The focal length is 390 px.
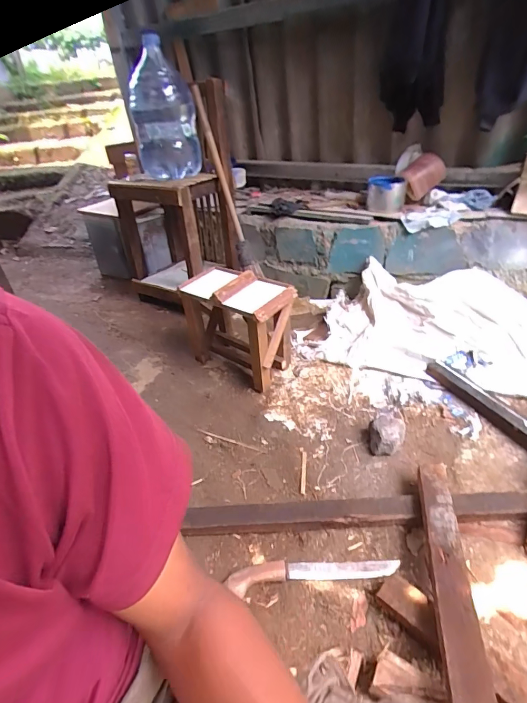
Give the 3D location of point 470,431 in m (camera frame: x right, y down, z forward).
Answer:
(0.569, 0.221, 1.082)

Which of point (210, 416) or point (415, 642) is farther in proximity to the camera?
point (210, 416)

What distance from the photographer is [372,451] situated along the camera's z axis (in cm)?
104.9

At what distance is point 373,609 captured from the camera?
30.25 inches

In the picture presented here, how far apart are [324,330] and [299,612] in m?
0.931

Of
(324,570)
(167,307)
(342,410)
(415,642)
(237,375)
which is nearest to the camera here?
(415,642)

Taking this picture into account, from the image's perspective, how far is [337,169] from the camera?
1.860 meters

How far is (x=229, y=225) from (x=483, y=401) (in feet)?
3.820

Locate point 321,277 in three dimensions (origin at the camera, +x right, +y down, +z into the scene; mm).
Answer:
(251, -322, 1712)

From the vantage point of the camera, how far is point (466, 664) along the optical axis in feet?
1.964

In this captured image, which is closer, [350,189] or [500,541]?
[500,541]

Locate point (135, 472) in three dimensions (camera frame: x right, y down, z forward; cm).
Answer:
(-8.0, 7.6, 24.5)

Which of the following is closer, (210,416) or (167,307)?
(210,416)

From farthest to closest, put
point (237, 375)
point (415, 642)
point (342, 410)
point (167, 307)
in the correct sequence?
1. point (167, 307)
2. point (237, 375)
3. point (342, 410)
4. point (415, 642)

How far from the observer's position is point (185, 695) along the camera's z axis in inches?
11.34

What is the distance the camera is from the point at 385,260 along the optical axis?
1613 millimetres

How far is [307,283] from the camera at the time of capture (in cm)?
173.2

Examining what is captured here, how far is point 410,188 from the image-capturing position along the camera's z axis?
1566 mm

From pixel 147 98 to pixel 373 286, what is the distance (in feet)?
3.780

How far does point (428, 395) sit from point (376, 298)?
0.446 metres

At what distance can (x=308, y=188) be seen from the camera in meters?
1.958

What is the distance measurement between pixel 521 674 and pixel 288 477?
57.1 cm

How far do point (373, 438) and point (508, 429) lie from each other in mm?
367
